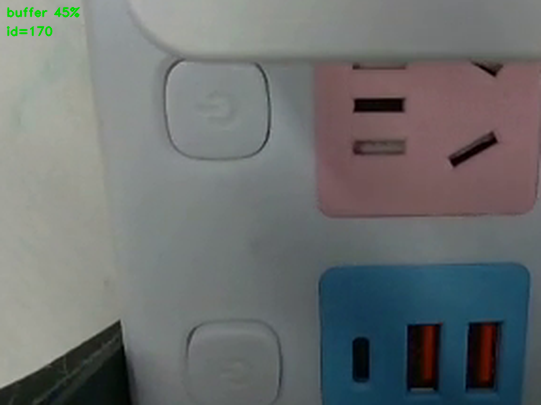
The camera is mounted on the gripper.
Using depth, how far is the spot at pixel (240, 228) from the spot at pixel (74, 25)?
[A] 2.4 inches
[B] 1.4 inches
[A]
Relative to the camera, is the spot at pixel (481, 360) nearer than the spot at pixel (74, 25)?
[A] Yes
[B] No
[A]
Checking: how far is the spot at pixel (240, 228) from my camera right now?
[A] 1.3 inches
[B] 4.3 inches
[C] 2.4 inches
[B]
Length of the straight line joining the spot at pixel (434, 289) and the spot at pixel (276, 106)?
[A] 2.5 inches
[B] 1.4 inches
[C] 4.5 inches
[B]
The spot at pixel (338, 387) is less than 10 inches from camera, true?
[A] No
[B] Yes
[B]
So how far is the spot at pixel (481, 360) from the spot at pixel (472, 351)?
0.1 inches
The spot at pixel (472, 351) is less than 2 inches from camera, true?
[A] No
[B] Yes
[A]
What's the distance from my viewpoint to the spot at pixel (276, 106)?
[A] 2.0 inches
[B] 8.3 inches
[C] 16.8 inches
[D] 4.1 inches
[D]
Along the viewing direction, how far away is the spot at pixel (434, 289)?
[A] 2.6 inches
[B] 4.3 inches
[B]
